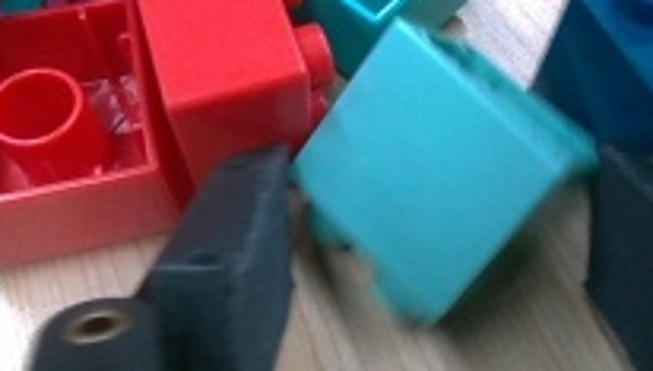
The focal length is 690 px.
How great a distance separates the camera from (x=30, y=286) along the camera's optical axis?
110mm

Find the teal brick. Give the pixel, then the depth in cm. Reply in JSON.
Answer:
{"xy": [439, 166], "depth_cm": 8.7}

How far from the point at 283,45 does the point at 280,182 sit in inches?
0.64

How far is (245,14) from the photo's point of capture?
8.4 centimetres

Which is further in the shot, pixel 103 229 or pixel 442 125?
pixel 103 229

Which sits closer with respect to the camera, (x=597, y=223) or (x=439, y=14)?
(x=597, y=223)

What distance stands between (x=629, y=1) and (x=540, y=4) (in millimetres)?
52

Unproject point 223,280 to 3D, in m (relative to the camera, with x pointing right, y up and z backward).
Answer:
(-0.009, -0.009, -0.064)

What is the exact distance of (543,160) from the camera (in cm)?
7.2

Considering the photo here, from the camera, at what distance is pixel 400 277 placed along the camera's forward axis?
9.3cm

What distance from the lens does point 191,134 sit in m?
0.081

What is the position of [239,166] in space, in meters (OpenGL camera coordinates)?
(-0.010, 0.002, -0.084)

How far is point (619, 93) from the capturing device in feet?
0.281

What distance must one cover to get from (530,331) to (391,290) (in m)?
0.026

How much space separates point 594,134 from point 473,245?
25 mm

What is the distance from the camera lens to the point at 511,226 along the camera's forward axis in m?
0.082

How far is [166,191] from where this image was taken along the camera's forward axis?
92 mm

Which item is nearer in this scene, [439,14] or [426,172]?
[426,172]
